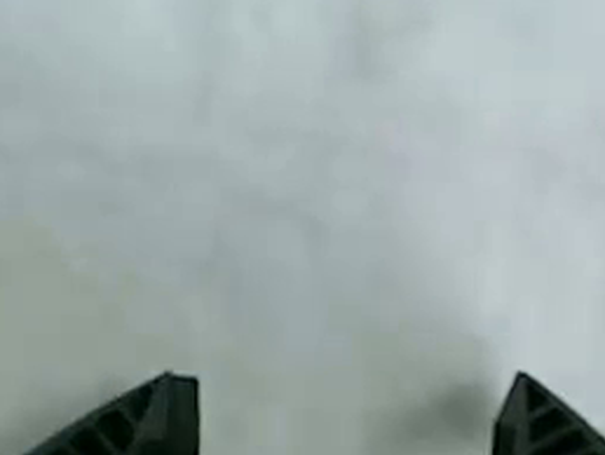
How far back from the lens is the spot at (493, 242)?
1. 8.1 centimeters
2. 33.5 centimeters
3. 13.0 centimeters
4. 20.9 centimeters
3
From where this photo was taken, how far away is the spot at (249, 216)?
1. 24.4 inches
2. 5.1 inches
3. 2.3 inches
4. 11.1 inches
2
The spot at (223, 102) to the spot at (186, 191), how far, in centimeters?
1.2 centimeters
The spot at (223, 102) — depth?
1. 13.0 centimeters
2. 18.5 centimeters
1
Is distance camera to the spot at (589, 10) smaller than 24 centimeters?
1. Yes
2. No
1
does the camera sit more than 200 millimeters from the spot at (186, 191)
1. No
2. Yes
1
